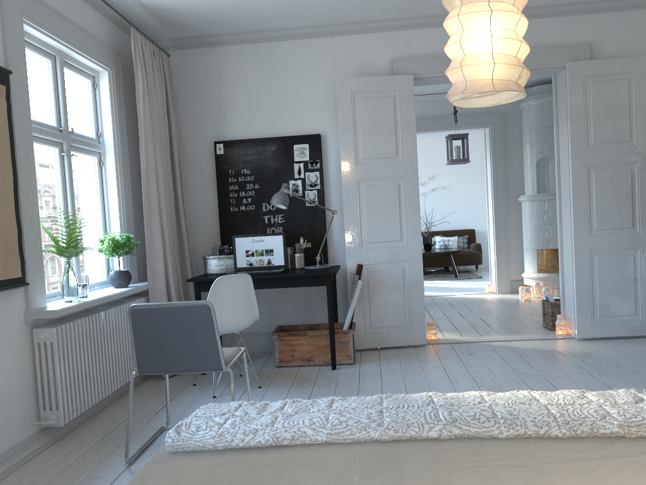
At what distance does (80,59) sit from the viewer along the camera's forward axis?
3826 millimetres

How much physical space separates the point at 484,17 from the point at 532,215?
18.4 feet

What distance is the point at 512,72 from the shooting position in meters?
2.16

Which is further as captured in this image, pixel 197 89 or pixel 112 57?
pixel 197 89

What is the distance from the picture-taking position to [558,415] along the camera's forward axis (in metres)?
1.43

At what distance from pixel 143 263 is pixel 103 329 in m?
1.11

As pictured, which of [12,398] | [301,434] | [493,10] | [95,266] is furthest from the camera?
[95,266]

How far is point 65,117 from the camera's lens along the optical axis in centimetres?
366

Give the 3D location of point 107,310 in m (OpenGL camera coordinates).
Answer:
(-1.40, -0.37, -3.63)

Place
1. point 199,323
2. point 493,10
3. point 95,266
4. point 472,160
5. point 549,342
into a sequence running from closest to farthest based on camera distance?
point 493,10 < point 199,323 < point 95,266 < point 549,342 < point 472,160

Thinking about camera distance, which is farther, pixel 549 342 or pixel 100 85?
pixel 549 342

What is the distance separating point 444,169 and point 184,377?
8670 millimetres

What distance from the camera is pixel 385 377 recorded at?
13.1ft

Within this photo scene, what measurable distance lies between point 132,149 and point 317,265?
69.8 inches

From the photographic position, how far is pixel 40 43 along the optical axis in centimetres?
341

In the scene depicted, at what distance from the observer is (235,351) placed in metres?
3.06

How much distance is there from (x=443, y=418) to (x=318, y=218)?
3577mm

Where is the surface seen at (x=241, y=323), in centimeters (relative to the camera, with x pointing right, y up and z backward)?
(-56, -48, -385)

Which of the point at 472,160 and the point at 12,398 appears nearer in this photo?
the point at 12,398

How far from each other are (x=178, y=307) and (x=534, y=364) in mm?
2738

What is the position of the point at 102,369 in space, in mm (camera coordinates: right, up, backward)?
(-1388, -735, -3521)

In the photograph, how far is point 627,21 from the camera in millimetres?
4684

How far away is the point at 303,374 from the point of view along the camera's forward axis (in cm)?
422
